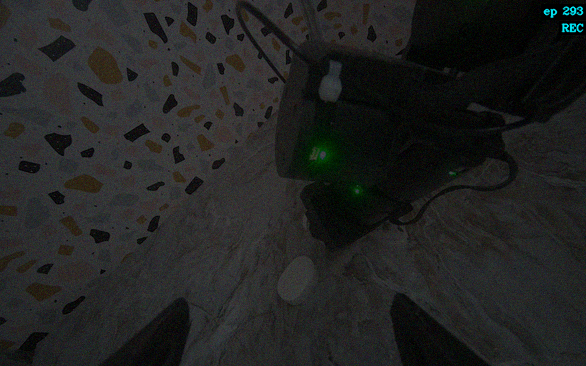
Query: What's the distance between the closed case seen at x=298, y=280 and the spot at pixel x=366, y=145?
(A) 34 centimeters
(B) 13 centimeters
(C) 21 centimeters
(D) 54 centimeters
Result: C
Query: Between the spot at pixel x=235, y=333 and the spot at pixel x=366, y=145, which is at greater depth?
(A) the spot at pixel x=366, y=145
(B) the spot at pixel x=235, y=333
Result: B
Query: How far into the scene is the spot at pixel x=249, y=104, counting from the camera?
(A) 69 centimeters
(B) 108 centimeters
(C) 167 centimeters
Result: A
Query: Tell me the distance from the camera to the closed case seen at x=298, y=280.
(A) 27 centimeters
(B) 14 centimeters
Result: A
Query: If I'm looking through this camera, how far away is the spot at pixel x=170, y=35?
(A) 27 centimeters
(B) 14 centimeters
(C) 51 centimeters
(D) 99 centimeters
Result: C
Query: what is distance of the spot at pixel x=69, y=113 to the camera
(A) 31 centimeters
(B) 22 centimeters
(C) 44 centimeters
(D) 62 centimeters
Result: C
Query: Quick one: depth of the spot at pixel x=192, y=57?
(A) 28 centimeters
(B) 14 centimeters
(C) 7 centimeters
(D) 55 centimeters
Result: D
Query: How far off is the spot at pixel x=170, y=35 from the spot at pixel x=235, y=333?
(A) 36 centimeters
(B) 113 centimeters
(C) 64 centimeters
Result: C
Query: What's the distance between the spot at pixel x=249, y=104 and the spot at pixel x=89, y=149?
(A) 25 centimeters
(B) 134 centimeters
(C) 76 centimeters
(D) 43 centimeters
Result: D
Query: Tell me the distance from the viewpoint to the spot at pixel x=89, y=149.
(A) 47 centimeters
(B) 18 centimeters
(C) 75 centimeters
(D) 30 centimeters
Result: A
